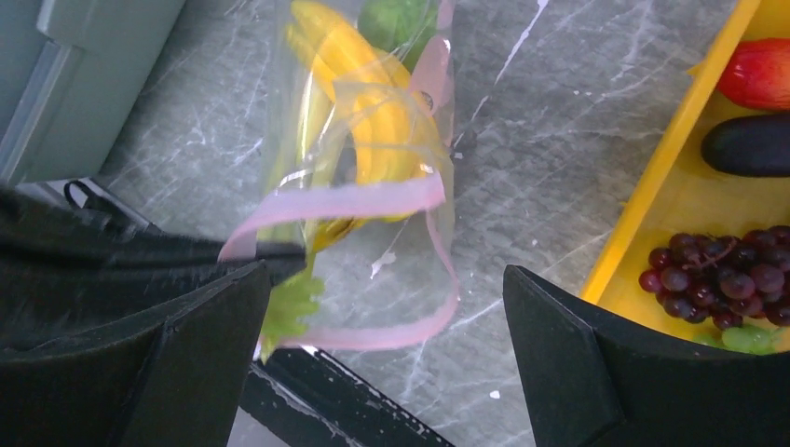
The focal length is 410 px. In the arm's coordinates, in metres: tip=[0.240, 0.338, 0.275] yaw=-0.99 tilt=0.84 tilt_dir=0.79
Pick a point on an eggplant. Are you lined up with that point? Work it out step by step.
Eggplant: at (747, 143)
Spot straight below the gripper: (458, 226)
Gap right in the picture ≈ 0.229 m
Gap up in the picture ≈ 0.070 m
Picture right, in the arm's axes = (cos(yaw), sin(yaw)) = (cos(-0.99), sin(-0.99)) = (0.549, -0.836)
Picture up, in the arm's axes = (-sin(yaw), cos(yaw)) = (0.836, 0.549)
Move = gap right × picture right + gap up × picture up = 0.229 × (0.549, -0.836) + 0.070 × (0.836, 0.549) = (0.184, -0.153) m
Goal = tip + move = (0.240, 0.338) + (0.184, -0.153) = (0.424, 0.185) m
Length of the move = √(0.184² + (-0.153)²) = 0.239 m
Lined up (within 0.02 m)? 0.239 ≥ 0.02, so no
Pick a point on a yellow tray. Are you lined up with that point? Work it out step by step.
Yellow tray: at (689, 199)
Spot straight below the gripper: (458, 226)
Gap right in the picture ≈ 0.205 m
Gap up in the picture ≈ 0.026 m
Picture right, in the arm's axes = (cos(yaw), sin(yaw)) = (cos(-0.99), sin(-0.99)) = (0.549, -0.836)
Picture up, in the arm's axes = (-sin(yaw), cos(yaw)) = (0.836, 0.549)
Move = gap right × picture right + gap up × picture up = 0.205 × (0.549, -0.836) + 0.026 × (0.836, 0.549) = (0.134, -0.157) m
Goal = tip + move = (0.240, 0.338) + (0.134, -0.157) = (0.374, 0.181) m
Length of the move = √(0.134² + (-0.157)²) = 0.206 m
Lined up (within 0.02 m)? 0.206 ≥ 0.02, so no
